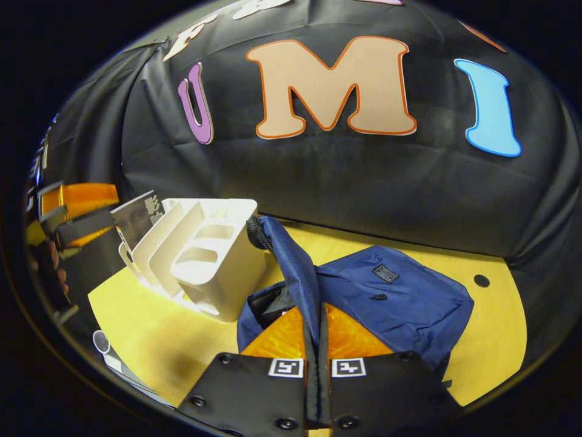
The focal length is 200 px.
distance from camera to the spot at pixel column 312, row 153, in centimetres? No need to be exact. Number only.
45
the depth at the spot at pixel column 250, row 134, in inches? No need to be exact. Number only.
19
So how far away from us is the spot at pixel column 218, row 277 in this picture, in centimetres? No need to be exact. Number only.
27
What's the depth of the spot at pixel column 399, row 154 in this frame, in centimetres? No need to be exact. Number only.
35
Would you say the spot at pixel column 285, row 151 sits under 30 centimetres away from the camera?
No.
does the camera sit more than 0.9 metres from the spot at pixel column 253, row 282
No.
